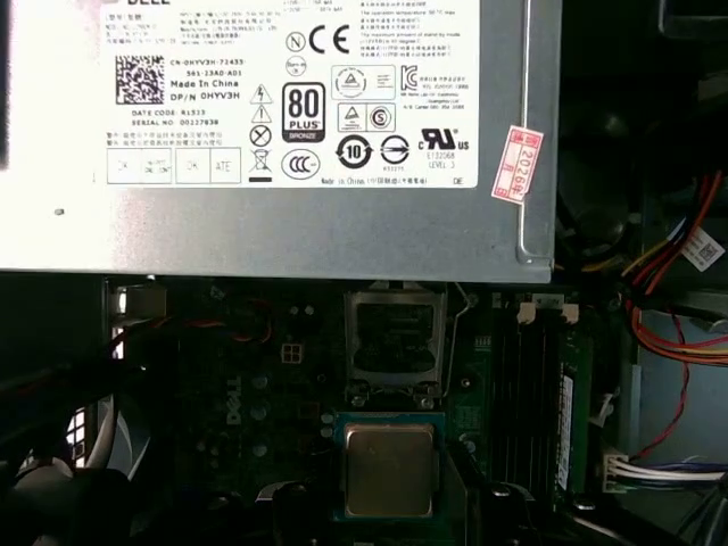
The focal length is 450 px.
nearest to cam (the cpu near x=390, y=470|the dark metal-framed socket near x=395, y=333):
the cpu
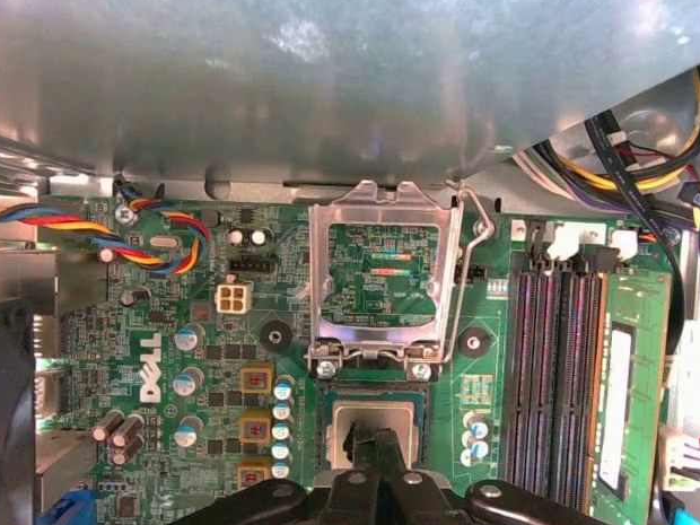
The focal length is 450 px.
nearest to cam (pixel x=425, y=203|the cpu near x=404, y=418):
pixel x=425, y=203
